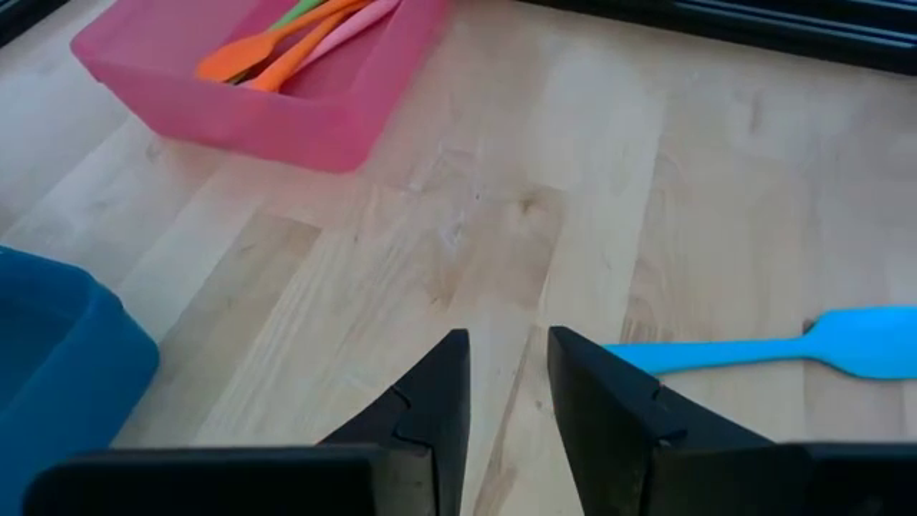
<question>After exchanging the two side halves of this picture, would the right half contain the orange spatula at (247,50)? Answer in JSON.</question>
<answer>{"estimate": "yes"}</answer>
<question>Moving the orange spatula at (247,50) which way, left or right, would make it more off-centre in the picture? Answer in JSON.</question>
<answer>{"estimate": "left"}</answer>
